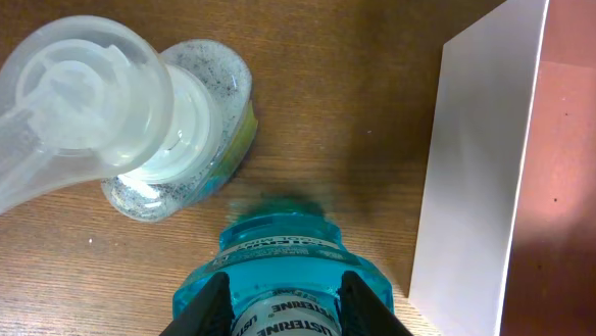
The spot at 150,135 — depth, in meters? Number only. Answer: 0.076
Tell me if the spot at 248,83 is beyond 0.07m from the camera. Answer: Yes.
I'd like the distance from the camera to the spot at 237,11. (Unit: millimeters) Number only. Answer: 234
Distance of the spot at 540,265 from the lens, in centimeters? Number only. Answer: 24.8
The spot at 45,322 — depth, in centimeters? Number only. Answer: 22.5
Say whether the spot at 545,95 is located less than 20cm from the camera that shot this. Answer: No.
